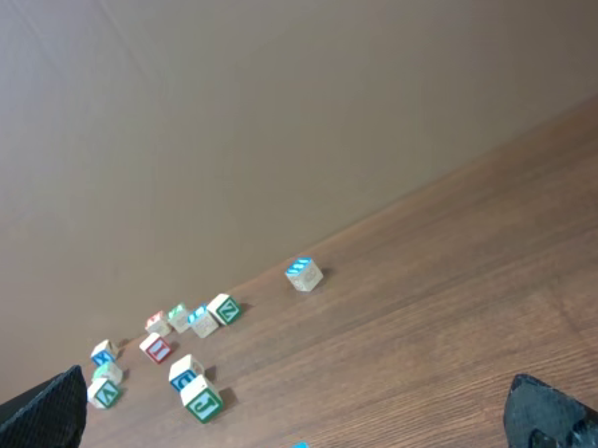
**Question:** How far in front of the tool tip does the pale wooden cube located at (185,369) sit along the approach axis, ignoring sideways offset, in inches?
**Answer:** The pale wooden cube located at (185,369) is 12.3 inches ahead.

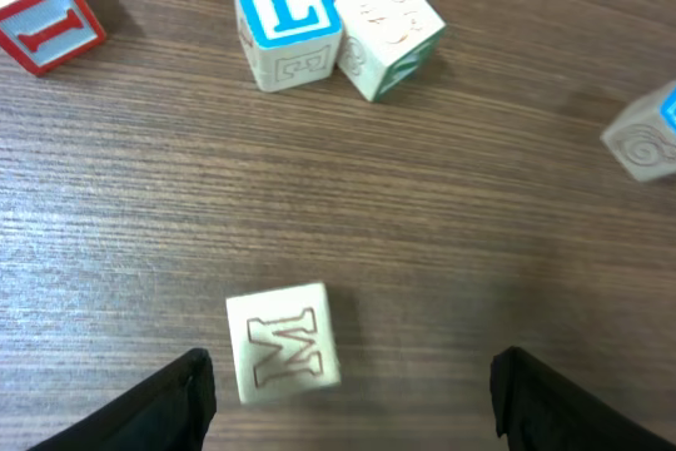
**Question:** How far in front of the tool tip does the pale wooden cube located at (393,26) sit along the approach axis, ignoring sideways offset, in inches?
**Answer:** The pale wooden cube located at (393,26) is 3.6 inches ahead.

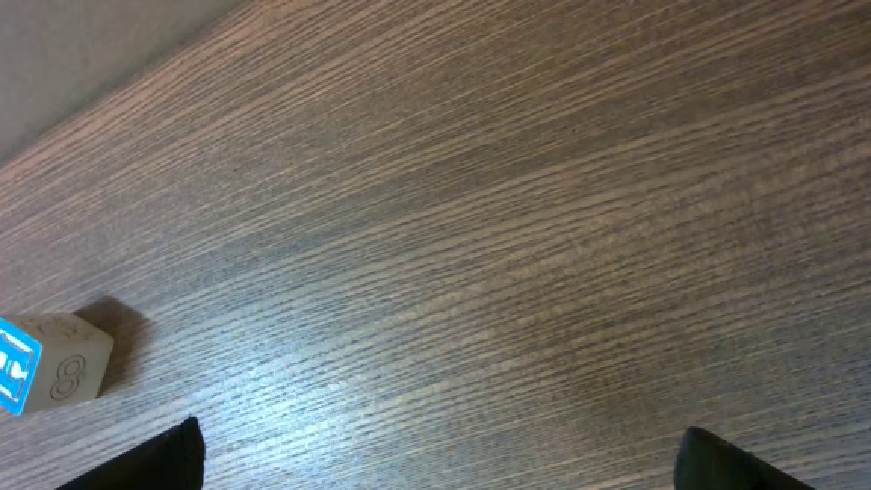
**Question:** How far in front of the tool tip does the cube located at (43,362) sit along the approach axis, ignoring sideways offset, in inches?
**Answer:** The cube located at (43,362) is 2.9 inches ahead.

